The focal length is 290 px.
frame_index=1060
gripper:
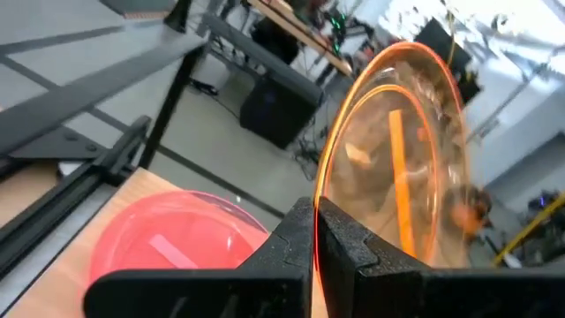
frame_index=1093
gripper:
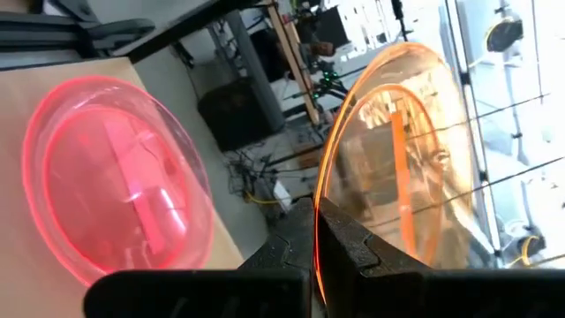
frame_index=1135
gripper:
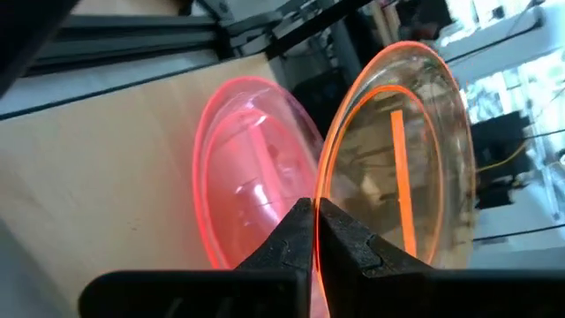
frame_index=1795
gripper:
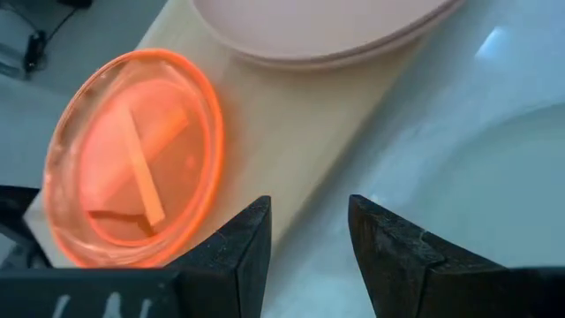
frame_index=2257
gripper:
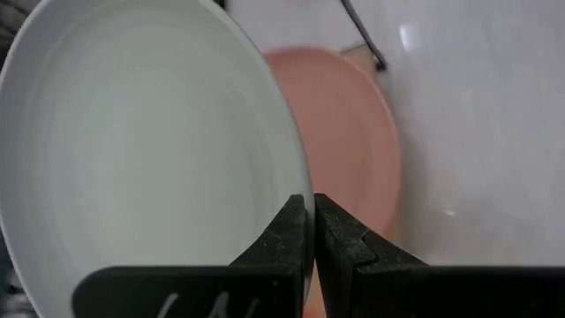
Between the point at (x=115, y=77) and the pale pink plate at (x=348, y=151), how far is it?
About 0.17 metres.

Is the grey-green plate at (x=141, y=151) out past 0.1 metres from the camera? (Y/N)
Y.

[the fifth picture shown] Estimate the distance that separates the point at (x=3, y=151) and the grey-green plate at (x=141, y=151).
About 0.08 metres.

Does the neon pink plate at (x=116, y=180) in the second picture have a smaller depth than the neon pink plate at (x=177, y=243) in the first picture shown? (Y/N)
Y.

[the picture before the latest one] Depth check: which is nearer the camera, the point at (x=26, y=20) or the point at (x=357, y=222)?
The point at (x=357, y=222).

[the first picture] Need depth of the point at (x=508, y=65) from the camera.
About 3.74 metres.

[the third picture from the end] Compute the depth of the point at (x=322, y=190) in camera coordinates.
About 0.11 metres.

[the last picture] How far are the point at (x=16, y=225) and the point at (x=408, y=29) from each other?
About 0.34 metres.

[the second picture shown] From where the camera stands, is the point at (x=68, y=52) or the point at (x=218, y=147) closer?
The point at (x=68, y=52).

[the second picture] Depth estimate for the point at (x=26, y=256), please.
About 0.14 metres.

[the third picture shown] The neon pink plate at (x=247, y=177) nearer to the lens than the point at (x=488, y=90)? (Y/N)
Y.

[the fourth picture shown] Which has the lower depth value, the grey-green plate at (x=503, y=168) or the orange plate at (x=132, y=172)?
The grey-green plate.

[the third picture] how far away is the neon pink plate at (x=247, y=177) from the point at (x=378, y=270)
About 0.14 metres.

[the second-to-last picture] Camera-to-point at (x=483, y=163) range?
About 0.16 metres.

